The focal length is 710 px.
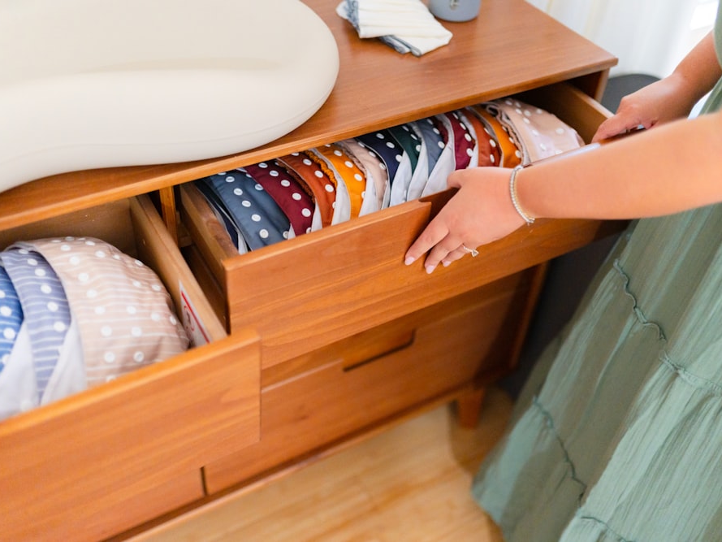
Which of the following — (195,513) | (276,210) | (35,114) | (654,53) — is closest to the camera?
(35,114)

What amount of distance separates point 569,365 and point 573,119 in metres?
0.38

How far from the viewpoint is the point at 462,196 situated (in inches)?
31.2

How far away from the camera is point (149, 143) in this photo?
30.0 inches

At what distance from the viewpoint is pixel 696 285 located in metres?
0.87

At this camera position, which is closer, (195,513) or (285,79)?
(285,79)

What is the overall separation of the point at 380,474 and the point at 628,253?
661 millimetres

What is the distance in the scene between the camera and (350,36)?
1.03 meters

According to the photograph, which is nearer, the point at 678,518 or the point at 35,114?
the point at 35,114

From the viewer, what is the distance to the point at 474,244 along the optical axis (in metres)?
0.81

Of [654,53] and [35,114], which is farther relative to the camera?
[654,53]

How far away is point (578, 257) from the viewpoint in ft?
4.19

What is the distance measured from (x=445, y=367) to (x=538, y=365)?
165 mm

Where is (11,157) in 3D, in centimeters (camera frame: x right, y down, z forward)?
(-35, -11, 71)

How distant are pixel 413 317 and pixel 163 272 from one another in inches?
16.5

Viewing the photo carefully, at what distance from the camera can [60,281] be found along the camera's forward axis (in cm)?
80

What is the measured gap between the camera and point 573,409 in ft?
3.66

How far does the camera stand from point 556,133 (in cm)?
103

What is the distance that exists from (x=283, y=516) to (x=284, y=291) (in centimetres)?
67

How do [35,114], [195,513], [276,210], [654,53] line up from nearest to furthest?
[35,114] → [276,210] → [195,513] → [654,53]

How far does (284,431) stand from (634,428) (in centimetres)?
51

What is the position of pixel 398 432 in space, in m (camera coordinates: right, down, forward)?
(0.08, 0.33, 1.44)

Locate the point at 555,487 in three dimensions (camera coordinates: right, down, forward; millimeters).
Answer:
(312, 347, 1145)
